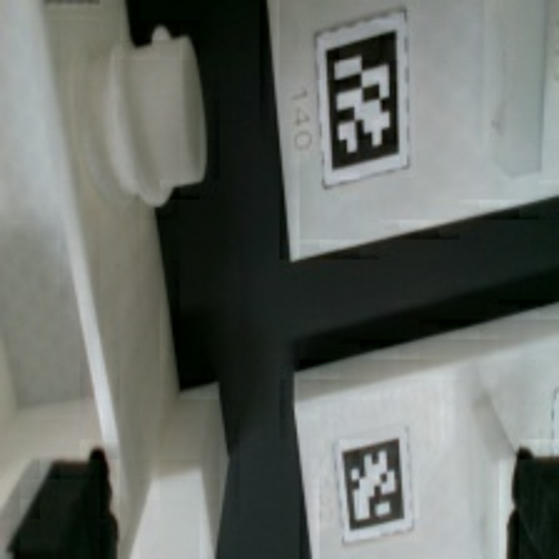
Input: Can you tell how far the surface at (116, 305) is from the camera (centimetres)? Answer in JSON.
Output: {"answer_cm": 11}
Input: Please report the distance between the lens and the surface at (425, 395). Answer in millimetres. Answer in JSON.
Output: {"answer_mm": 134}
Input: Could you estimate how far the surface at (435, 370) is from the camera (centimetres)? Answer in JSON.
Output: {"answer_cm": 13}
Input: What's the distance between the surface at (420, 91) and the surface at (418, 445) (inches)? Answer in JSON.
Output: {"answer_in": 3}
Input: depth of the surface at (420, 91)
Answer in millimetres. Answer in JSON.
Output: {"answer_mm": 115}
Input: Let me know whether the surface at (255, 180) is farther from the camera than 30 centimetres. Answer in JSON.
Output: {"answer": false}
